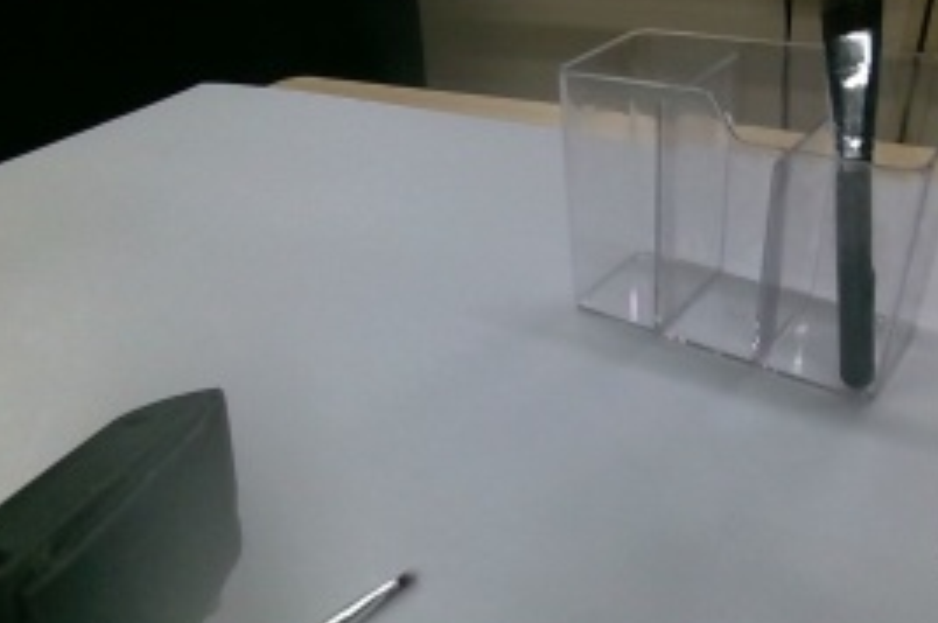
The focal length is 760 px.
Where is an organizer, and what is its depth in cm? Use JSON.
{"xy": [701, 166], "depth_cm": 25.0}
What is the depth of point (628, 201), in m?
0.277
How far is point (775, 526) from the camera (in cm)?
22.2
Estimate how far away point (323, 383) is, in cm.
30.0
